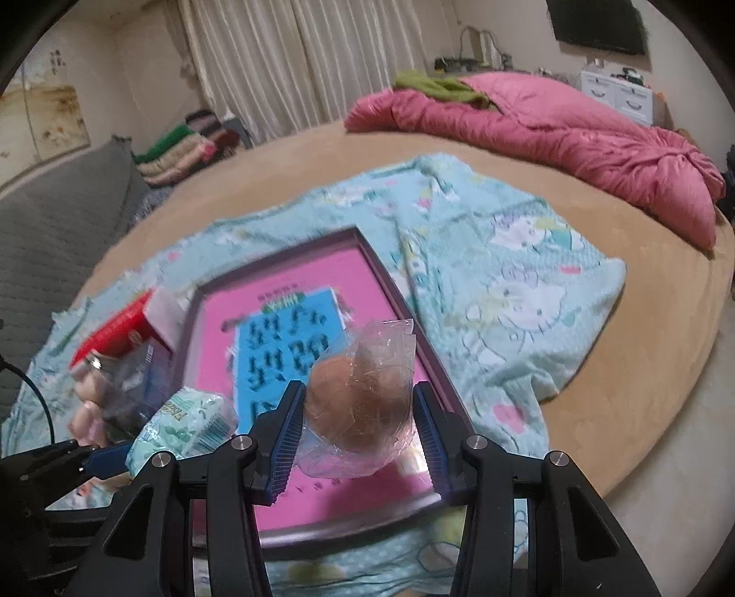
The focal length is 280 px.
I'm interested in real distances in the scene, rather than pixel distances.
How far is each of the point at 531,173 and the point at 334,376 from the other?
0.553 metres

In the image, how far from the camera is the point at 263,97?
6.321 ft

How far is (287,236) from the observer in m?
0.425

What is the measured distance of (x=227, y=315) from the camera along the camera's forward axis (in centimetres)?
30.5

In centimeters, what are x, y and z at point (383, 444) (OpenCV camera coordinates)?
(0.8, 4.7, 9.6)

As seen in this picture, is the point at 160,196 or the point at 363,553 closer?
the point at 363,553

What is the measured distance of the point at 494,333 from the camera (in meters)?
0.215

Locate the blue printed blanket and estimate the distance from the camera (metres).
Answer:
(506,276), 0.252 metres

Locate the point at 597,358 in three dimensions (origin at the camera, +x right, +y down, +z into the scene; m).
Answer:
(0.193, 0.037, 0.171)

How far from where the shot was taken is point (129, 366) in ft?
0.653

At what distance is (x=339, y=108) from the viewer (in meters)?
2.241

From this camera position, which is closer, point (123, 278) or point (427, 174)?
point (427, 174)

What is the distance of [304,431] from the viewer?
0.350ft

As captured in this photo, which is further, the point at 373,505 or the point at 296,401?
the point at 373,505

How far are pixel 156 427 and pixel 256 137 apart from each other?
2.846 meters

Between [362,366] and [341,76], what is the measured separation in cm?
300.5

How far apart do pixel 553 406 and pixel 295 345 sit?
222 mm

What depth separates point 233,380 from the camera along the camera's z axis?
0.782 feet
